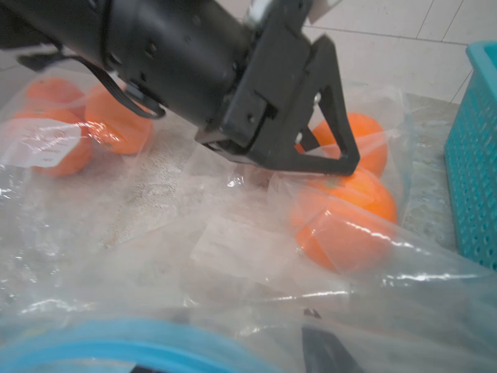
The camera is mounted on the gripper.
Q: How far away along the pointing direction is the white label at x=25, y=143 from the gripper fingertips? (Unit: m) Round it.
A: ~0.15 m.
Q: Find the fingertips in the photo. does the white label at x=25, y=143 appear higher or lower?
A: Higher.
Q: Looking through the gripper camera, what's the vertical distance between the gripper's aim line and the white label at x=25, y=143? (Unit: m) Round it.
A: 0.03 m up.
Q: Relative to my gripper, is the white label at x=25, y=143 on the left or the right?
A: Left.
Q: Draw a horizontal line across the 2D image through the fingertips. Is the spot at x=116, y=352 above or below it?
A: Below.
